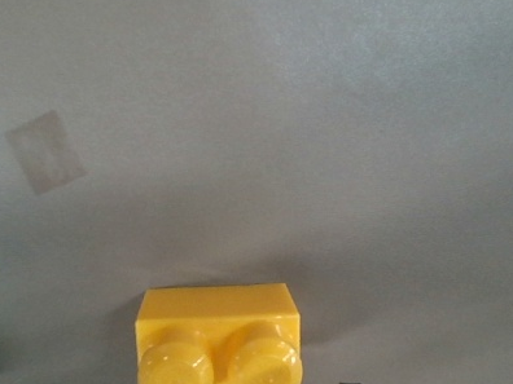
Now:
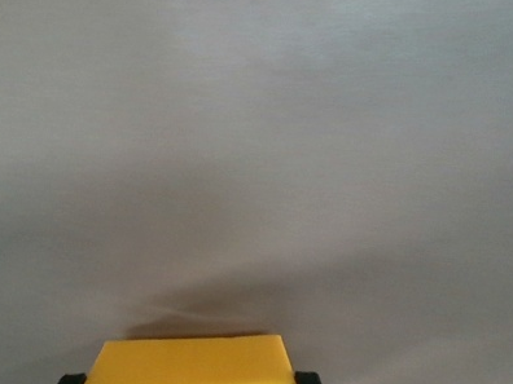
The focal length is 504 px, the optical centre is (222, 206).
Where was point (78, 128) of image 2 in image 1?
[197, 139]
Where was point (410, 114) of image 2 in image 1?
[462, 128]
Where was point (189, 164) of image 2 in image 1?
[284, 169]
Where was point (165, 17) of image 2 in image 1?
[268, 51]
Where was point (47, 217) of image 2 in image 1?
[169, 211]
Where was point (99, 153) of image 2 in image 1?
[212, 159]
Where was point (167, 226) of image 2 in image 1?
[265, 219]
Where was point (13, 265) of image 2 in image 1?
[141, 249]
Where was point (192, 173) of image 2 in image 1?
[286, 176]
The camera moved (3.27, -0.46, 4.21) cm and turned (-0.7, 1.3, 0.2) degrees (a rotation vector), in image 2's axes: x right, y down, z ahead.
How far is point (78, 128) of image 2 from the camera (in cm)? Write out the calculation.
In image 1: (197, 139)
Lens distortion: small
With the camera's turn undone = (197, 139) rotated by (0.7, -1.3, -0.2) degrees = (185, 133)
Disparity in x = 185 - 78 = 107 px
Pixels from centre = 185 - 222 = -37 px
Depth = (focal length * move right - pixels from centre * move ahead) / disparity = (504 * 3.27 - (-37) * 4.21) / 107 = (1648.08 - (-155.77)) / 107 = 1803.85 / 107 = 16.9 cm
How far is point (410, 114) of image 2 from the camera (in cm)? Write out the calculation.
In image 1: (462, 128)
Lens distortion: small
With the camera's turn undone = (462, 128) rotated by (0.7, -1.3, -0.2) degrees = (448, 122)
Disparity in x = 448 - 410 = 38 px
Pixels from centre = 448 - 222 = 226 px
Depth = (focal length * move right - pixels from centre * move ahead) / disparity = (504 * 3.27 - 226 * 4.21) / 38 = (1648.08 - 951.46) / 38 = 696.62 / 38 = 18.3 cm
